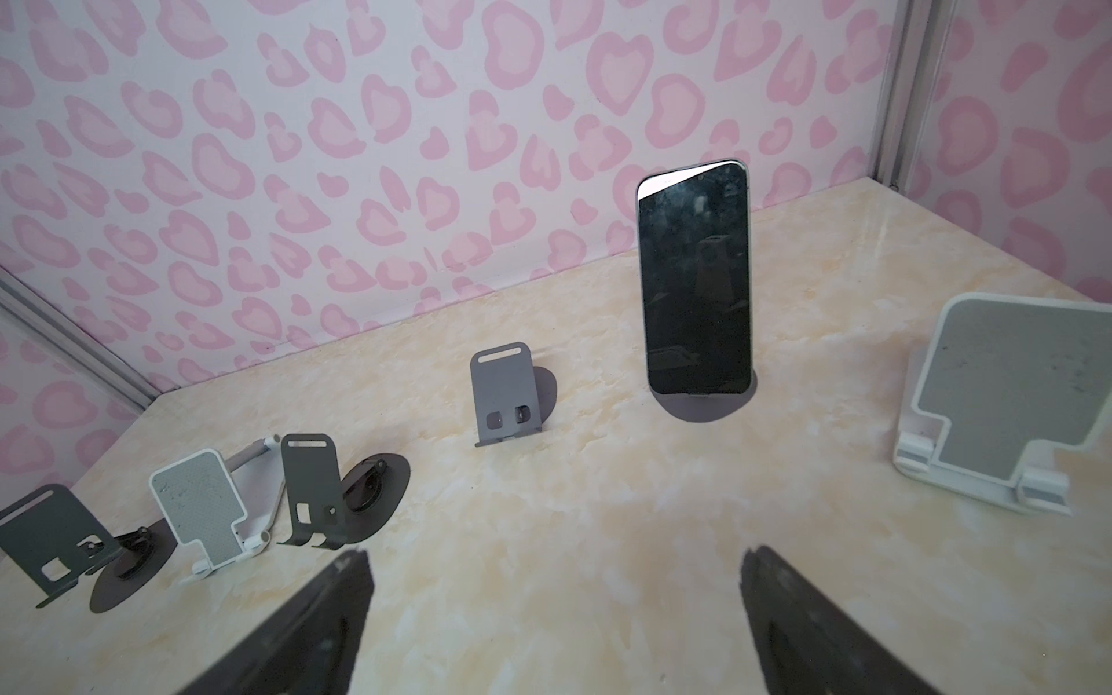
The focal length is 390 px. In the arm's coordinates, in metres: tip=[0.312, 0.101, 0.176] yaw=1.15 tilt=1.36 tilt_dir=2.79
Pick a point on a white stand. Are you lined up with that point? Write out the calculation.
White stand: at (999, 409)
Going straight down, the gripper lands: below the picture
Offset right in the picture ≈ 0.206 m
Offset up in the picture ≈ 0.095 m
Picture right, in the arm's axes = (cos(yaw), sin(yaw)) = (cos(1.15), sin(1.15)) = (0.408, 0.913)
Picture up, in the arm's axes = (-sin(yaw), cos(yaw)) = (-0.913, 0.408)
Move = offset right × picture right + offset up × picture up = 0.206 × (0.408, 0.913) + 0.095 × (-0.913, 0.408) = (-0.003, 0.227) m
New position = tip + move = (0.312, 0.101) + (-0.003, 0.227) = (0.309, 0.328) m
Distance to move = √((-0.003)² + 0.227²) = 0.227 m
Lined up (within 0.02 m)? 0.227 ≥ 0.02, so no
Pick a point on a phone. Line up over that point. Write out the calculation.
Phone: at (695, 282)
Going straight down, the gripper lands: below the picture
Offset right in the picture ≈ 0.084 m
Offset up in the picture ≈ 0.190 m
Picture right, in the arm's axes = (cos(yaw), sin(yaw)) = (cos(1.15), sin(1.15)) = (0.408, 0.913)
Picture up, in the arm's axes = (-sin(yaw), cos(yaw)) = (-0.913, 0.408)
Move = offset right × picture right + offset up × picture up = 0.084 × (0.408, 0.913) + 0.190 × (-0.913, 0.408) = (-0.139, 0.154) m
New position = tip + move = (0.312, 0.101) + (-0.139, 0.154) = (0.173, 0.255) m
Distance to move = √((-0.139)² + 0.154²) = 0.207 m
Lined up before moving (within 0.02 m)? 0.207 ≥ 0.02, so no
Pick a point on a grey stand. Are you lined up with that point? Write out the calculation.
Grey stand: at (503, 391)
Going straight down, the gripper lands: below the picture
Offset right in the picture ≈ -0.088 m
Offset up in the picture ≈ 0.208 m
Picture right, in the arm's axes = (cos(yaw), sin(yaw)) = (cos(1.15), sin(1.15)) = (0.408, 0.913)
Picture up, in the arm's axes = (-sin(yaw), cos(yaw)) = (-0.913, 0.408)
Move = offset right × picture right + offset up × picture up = -0.088 × (0.408, 0.913) + 0.208 × (-0.913, 0.408) = (-0.226, 0.005) m
New position = tip + move = (0.312, 0.101) + (-0.226, 0.005) = (0.086, 0.106) m
Distance to move = √((-0.226)² + 0.005²) = 0.226 m
Lined up (within 0.02 m)? 0.226 ≥ 0.02, so no
